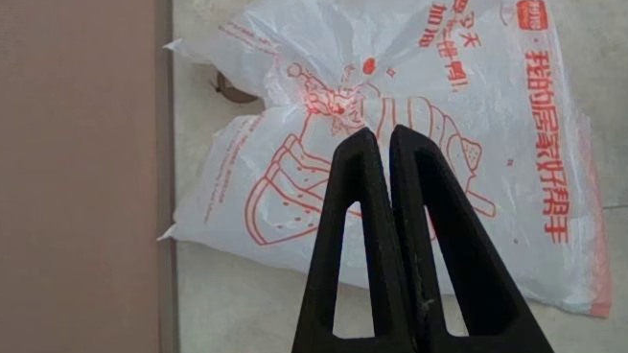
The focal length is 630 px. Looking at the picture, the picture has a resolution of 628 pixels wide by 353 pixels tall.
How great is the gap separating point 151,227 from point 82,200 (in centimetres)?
13.4

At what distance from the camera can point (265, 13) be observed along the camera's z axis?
57.5 centimetres

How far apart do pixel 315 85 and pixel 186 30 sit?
24.8cm

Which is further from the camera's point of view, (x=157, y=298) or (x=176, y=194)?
(x=176, y=194)

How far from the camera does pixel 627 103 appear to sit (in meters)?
0.737

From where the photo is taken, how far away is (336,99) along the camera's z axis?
59.6cm

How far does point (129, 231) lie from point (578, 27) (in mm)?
585

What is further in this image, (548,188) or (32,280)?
(548,188)

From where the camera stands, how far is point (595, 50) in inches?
29.99

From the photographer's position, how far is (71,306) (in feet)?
1.490

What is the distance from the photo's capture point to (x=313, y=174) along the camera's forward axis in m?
0.561

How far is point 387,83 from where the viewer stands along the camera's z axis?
609 millimetres

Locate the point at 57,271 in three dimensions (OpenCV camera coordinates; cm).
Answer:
(-17.7, 6.5, 43.8)

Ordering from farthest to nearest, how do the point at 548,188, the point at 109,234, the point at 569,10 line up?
the point at 569,10, the point at 548,188, the point at 109,234

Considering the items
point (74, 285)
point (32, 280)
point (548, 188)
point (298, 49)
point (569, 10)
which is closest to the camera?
point (32, 280)

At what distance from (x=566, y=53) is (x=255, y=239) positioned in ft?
1.538

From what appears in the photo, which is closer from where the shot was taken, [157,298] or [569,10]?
[157,298]

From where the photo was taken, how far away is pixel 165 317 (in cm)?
62.2

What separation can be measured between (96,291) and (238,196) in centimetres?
13.3

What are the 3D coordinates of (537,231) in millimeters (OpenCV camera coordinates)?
(228, 56, 635)

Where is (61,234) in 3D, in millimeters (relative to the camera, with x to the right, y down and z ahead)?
(-177, 40, 448)

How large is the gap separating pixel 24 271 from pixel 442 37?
0.454 meters

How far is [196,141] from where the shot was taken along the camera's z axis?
2.378 feet
